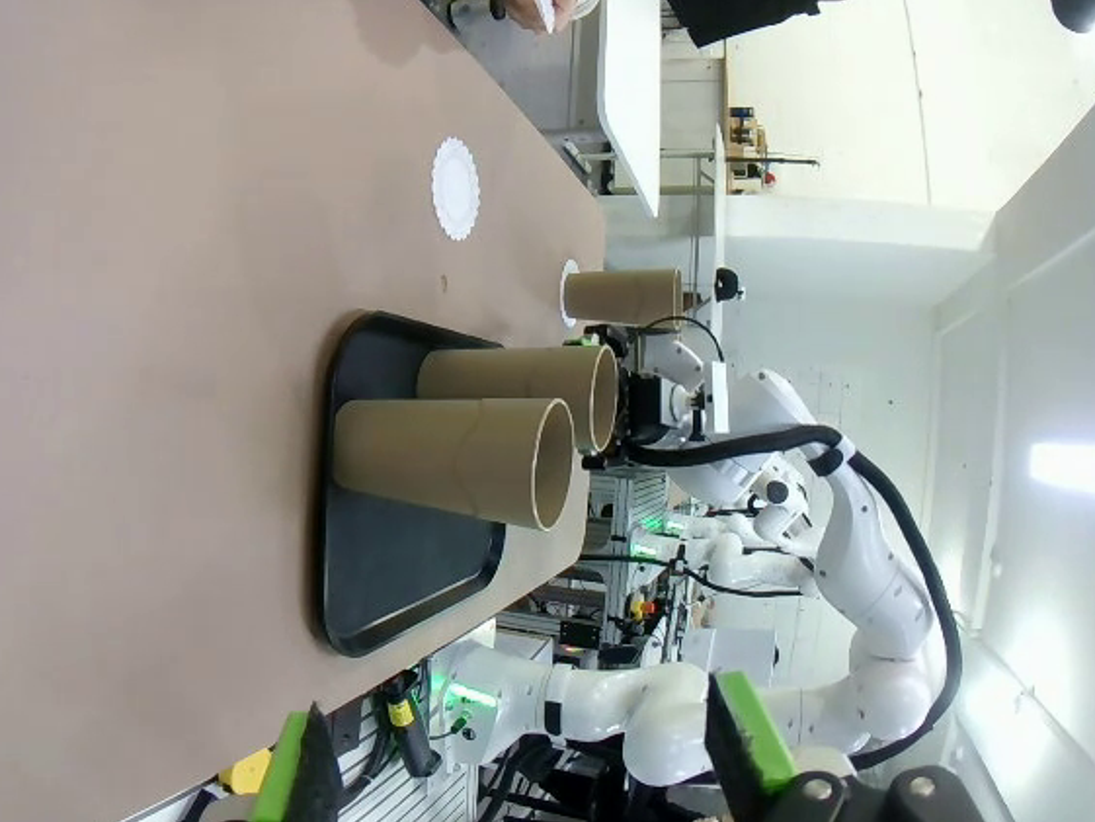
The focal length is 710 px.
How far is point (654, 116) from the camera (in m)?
1.537
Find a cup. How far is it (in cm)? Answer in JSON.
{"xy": [492, 459], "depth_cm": 42.7}
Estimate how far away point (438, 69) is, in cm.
57.1
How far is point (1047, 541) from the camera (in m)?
2.726
